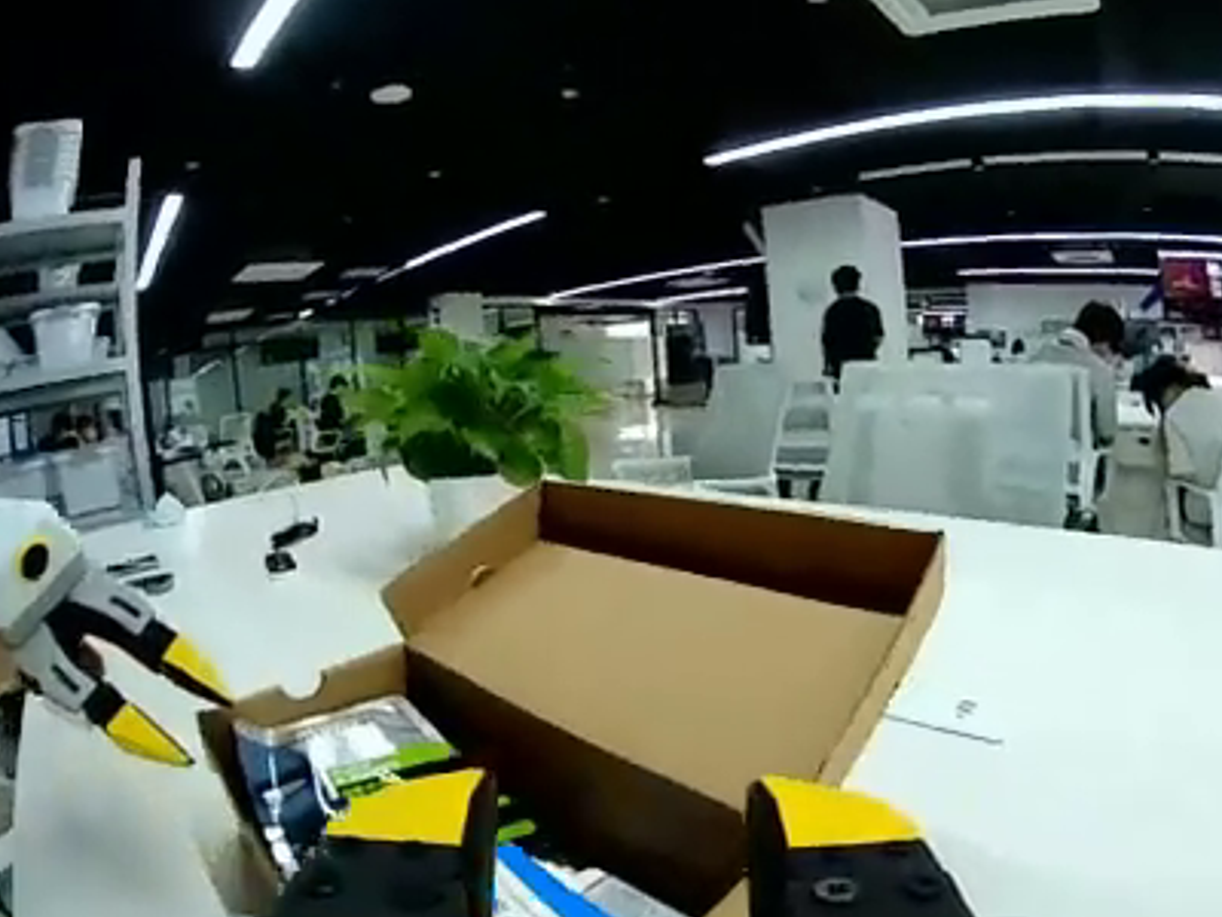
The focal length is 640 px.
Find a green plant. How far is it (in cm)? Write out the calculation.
Location: (468, 405)
Edges: (473, 475), (481, 347)
Size in the image = √((481 - 473)² + (475 - 347)²) = 128 px
Physical size ≈ 17.1 cm
Distance = focal length × physical size / size in the image = 640 × 17.1 / 128 = 85.5 cm
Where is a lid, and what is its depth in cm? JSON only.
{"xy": [713, 640], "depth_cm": 32.8}
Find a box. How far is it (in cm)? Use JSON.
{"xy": [630, 649], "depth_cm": 34.1}
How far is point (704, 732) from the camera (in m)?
0.269
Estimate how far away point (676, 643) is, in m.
0.334
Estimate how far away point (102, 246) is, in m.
1.875
